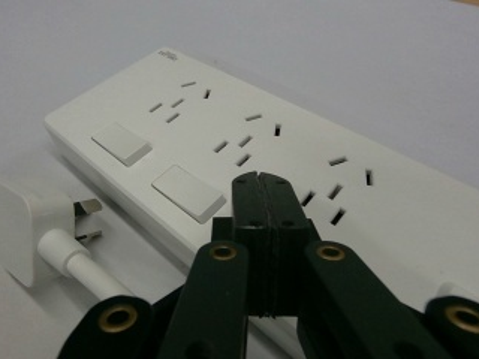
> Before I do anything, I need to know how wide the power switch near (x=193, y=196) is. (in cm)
~1.4cm
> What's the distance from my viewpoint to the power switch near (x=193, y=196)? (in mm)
~124mm
